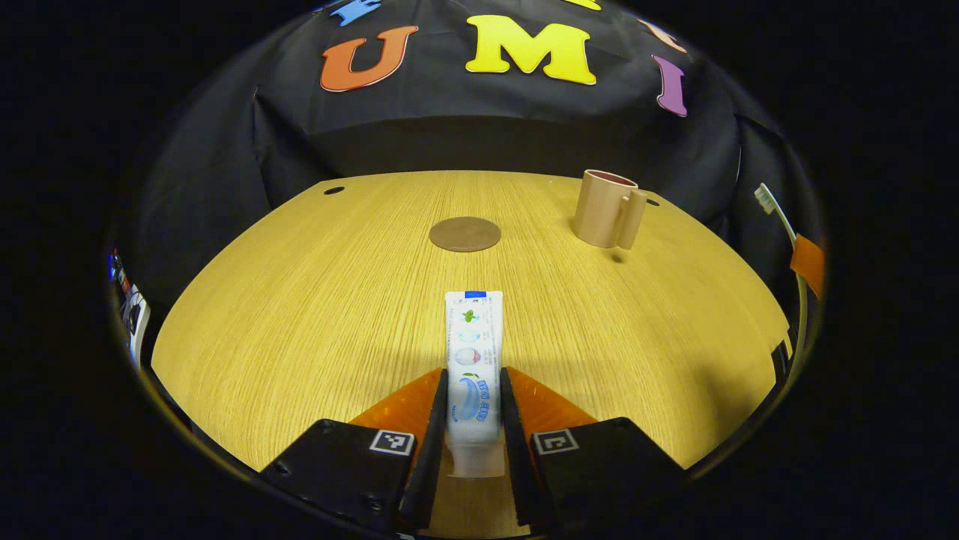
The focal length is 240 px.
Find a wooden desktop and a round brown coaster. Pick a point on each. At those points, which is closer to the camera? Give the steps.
Wooden desktop: pixel (315, 300), depth ≈ 19.3 cm
Round brown coaster: pixel (464, 234), depth ≈ 29.5 cm
Compare the depths: 19.3 < 29.5
Closer to the camera: wooden desktop
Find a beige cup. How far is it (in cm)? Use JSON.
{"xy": [605, 217], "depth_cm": 25.6}
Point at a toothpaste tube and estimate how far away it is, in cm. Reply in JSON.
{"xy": [473, 360], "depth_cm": 12.6}
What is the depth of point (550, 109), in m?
0.439
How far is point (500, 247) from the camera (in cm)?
27.5
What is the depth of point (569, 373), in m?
0.149
